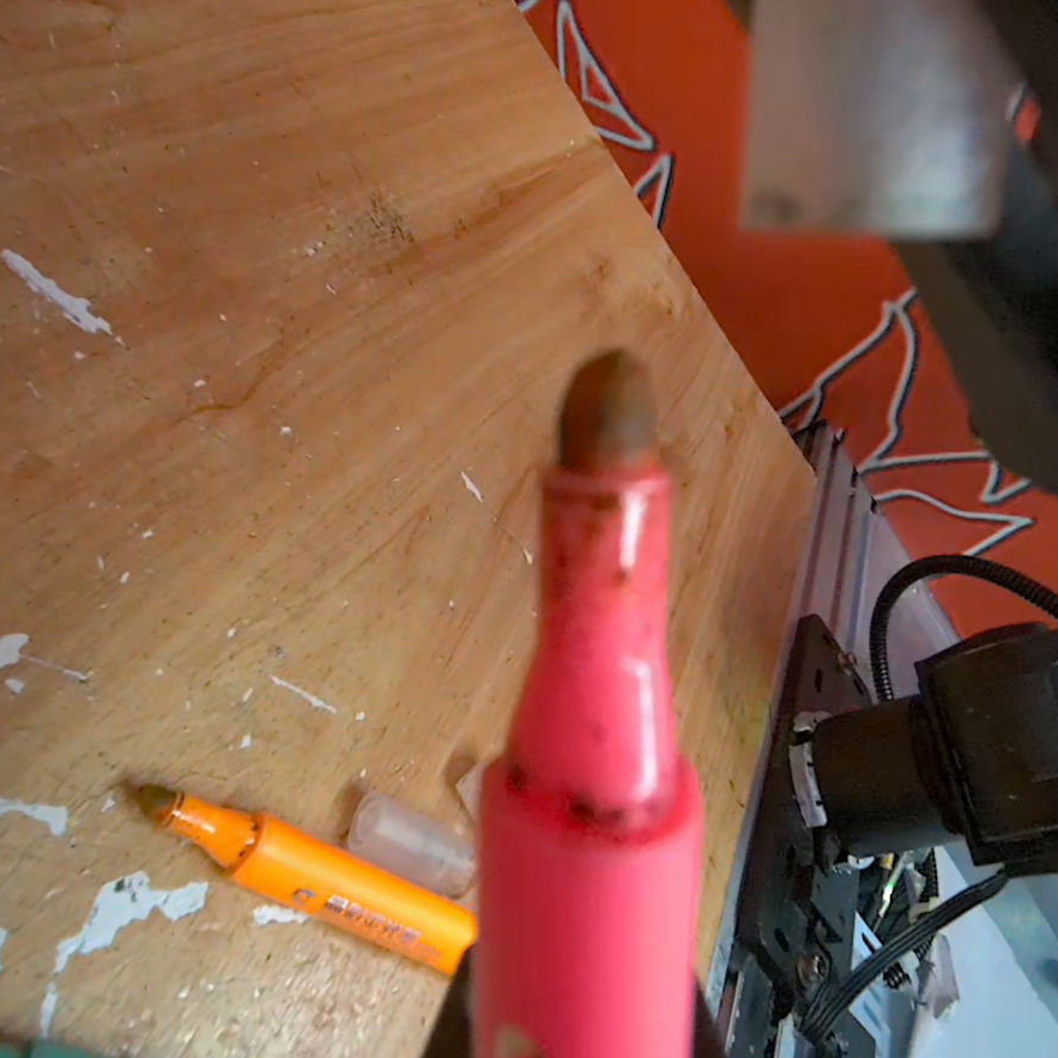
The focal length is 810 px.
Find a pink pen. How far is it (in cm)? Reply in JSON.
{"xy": [593, 798], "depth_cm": 4.8}
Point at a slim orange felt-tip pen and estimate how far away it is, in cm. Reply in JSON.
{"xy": [290, 868], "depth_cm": 18.7}
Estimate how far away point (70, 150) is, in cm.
22.7
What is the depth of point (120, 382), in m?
0.213
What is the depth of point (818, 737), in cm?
38.3
